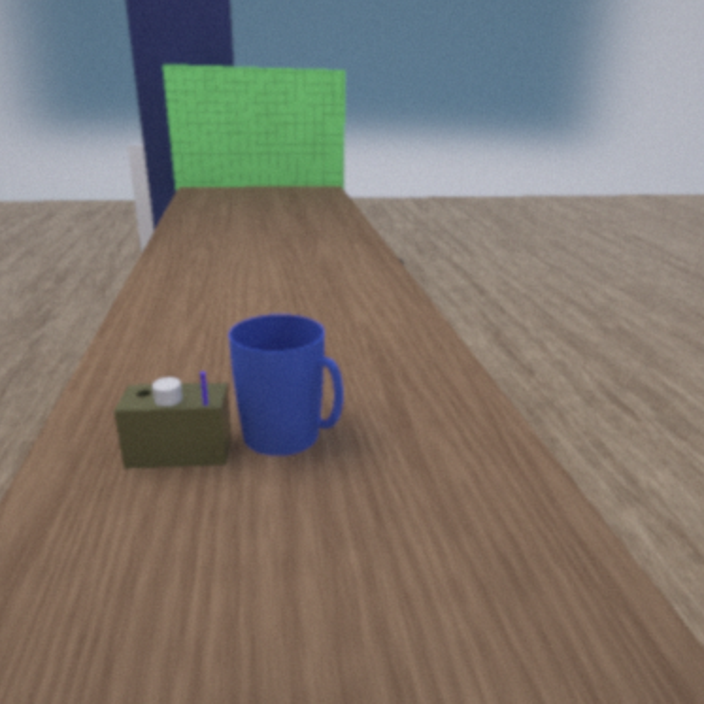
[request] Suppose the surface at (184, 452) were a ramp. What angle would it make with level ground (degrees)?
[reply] 90
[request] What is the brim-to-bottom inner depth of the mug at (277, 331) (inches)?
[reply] 4
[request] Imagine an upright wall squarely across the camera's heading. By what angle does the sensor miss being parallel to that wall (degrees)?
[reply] 25
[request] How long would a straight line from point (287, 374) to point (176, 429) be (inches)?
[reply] 5
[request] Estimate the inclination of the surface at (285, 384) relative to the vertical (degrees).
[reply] 2
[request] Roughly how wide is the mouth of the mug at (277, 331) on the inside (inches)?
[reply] 4
